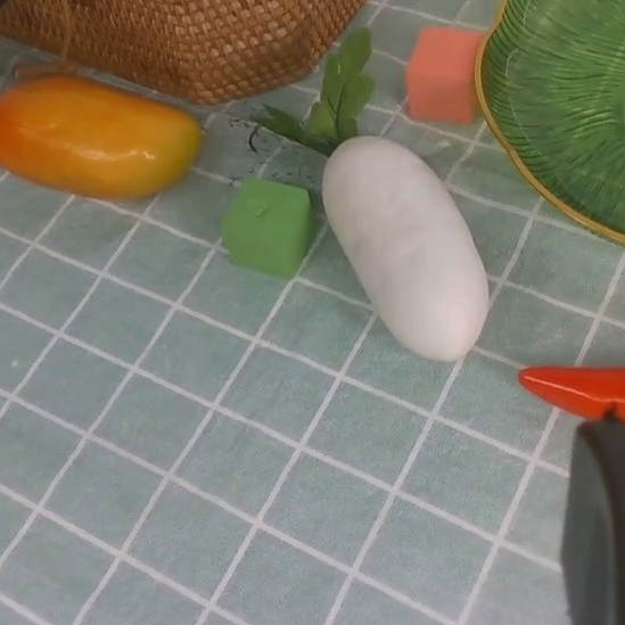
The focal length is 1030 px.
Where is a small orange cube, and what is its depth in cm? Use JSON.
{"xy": [445, 54], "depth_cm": 55.5}
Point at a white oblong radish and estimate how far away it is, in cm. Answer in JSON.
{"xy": [395, 219], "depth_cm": 47.4}
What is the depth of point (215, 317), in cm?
52.3
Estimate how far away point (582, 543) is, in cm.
9.2
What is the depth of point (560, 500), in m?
0.442
